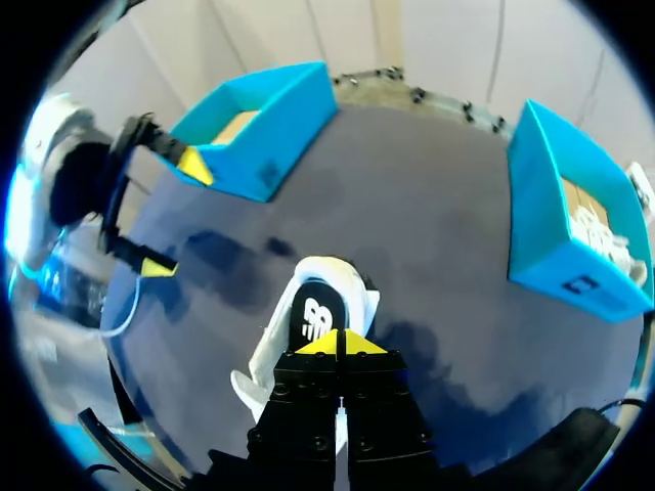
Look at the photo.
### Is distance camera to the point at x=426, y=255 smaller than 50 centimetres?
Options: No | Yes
Yes

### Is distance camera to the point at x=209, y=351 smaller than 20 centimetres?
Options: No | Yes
No

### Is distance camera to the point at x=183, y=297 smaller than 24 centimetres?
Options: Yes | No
No

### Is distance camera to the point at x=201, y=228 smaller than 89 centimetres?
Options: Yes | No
Yes

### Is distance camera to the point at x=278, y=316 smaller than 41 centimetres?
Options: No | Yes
Yes

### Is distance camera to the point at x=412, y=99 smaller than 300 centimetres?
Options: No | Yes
Yes

